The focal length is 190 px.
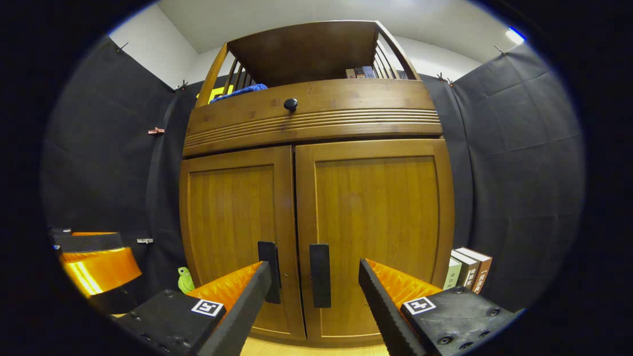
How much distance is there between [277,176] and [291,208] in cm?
6.6

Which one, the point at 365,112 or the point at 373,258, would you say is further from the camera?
the point at 365,112

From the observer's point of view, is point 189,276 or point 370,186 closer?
point 370,186

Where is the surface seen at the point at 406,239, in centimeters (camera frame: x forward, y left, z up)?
(26.3, -15.0, -11.6)

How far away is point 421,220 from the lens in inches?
10.35

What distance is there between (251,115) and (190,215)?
27.3 centimetres

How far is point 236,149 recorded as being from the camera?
329 mm

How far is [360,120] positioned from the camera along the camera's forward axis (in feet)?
0.983

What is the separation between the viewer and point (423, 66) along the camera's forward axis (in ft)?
3.087

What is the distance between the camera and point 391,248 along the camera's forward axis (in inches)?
10.47

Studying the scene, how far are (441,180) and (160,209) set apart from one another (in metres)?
1.125

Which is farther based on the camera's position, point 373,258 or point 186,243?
point 186,243

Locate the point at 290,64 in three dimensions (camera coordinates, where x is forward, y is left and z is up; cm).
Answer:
(65.0, 10.7, 56.1)

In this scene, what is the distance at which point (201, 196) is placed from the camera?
321mm

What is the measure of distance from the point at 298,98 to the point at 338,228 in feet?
0.920

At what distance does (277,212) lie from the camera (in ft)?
0.989

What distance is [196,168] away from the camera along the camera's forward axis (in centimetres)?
32.6

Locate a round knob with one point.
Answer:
(290, 104)
